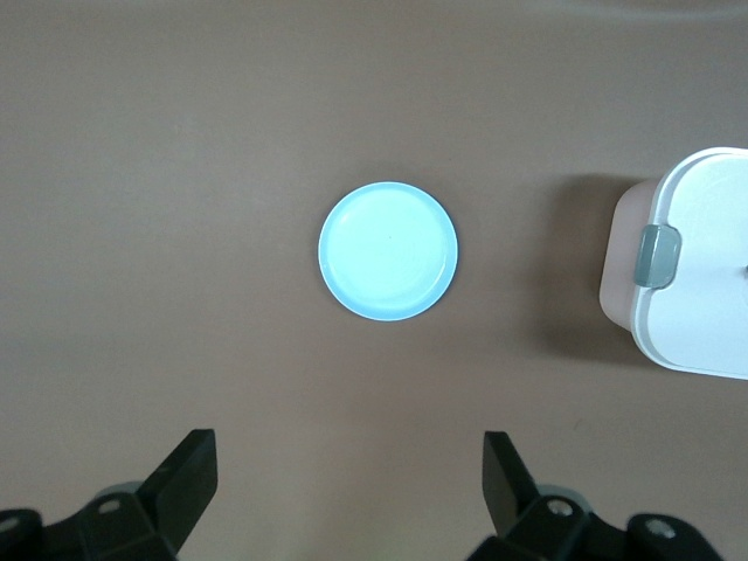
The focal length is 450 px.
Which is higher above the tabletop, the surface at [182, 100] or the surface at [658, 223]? the surface at [658, 223]
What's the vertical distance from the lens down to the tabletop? approximately 62.5 cm
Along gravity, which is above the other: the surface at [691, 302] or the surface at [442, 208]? the surface at [691, 302]
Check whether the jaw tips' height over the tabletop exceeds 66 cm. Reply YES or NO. NO
